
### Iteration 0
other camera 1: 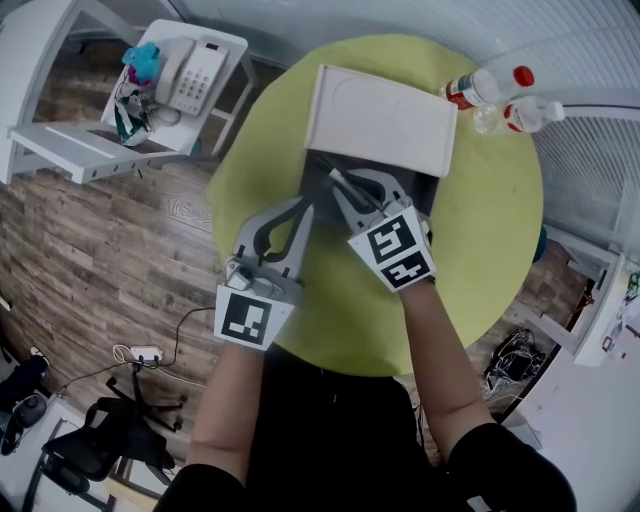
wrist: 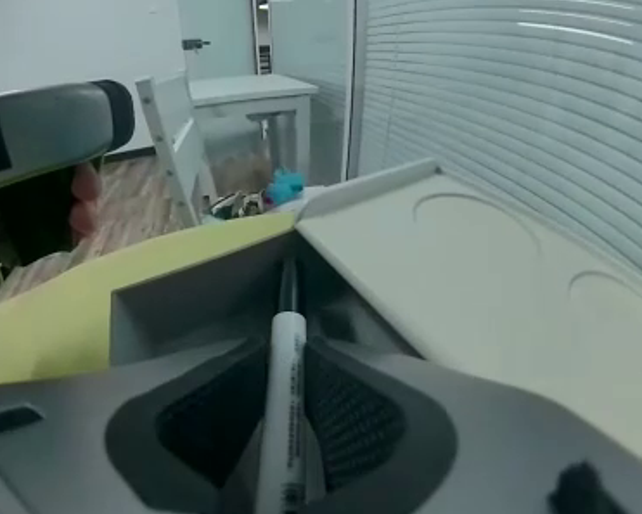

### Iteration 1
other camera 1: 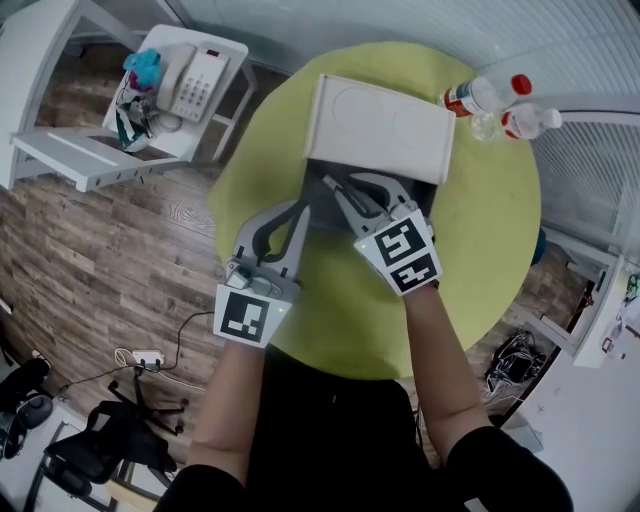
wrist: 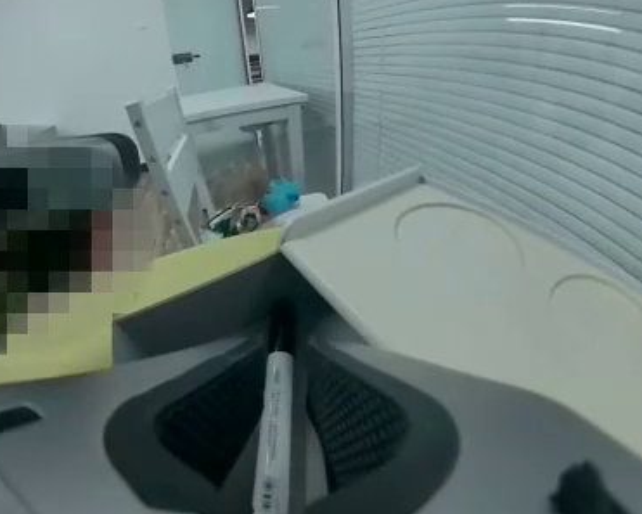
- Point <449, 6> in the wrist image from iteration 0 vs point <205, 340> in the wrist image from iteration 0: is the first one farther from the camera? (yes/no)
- Yes
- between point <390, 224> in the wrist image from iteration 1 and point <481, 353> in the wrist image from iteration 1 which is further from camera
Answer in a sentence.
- From the camera's viewpoint, the farther of point <390, 224> in the wrist image from iteration 1 and point <481, 353> in the wrist image from iteration 1 is point <390, 224> in the wrist image from iteration 1.
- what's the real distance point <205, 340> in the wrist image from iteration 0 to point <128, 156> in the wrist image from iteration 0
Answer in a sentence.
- The segment joining point <205, 340> in the wrist image from iteration 0 and point <128, 156> in the wrist image from iteration 0 has a length of 296.7 cm.
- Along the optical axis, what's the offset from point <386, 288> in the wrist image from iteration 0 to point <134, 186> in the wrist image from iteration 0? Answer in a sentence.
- The range offset of point <134, 186> in the wrist image from iteration 0 beyond point <386, 288> in the wrist image from iteration 0 is 169.1 cm.
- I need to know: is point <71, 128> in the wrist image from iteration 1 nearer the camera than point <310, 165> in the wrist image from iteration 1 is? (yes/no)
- No
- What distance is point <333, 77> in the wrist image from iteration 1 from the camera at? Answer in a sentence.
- Point <333, 77> in the wrist image from iteration 1 is at a depth of 71.8 cm.
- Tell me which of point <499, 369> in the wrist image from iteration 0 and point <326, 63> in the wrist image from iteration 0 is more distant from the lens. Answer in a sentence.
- When point <499, 369> in the wrist image from iteration 0 and point <326, 63> in the wrist image from iteration 0 are compared by camera distance, the farther is point <326, 63> in the wrist image from iteration 0.
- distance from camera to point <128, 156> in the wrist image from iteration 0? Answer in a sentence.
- The camera is separated from point <128, 156> in the wrist image from iteration 0 by 214.1 cm.
